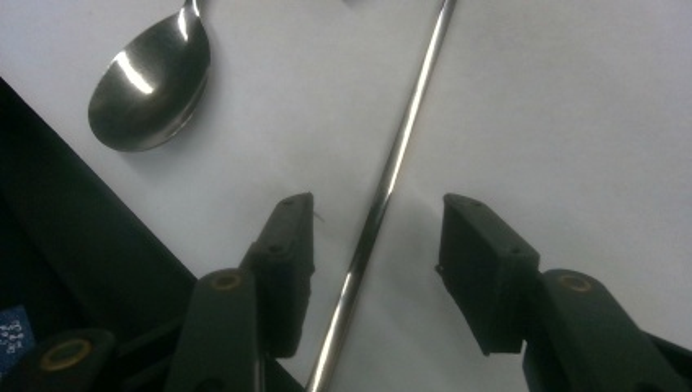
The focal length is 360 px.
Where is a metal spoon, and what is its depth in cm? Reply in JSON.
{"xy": [147, 93], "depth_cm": 11.1}
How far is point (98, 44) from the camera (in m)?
0.124
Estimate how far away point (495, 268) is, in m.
0.070
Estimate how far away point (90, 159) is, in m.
0.126
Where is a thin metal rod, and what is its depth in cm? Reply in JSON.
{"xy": [323, 371], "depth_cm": 12.5}
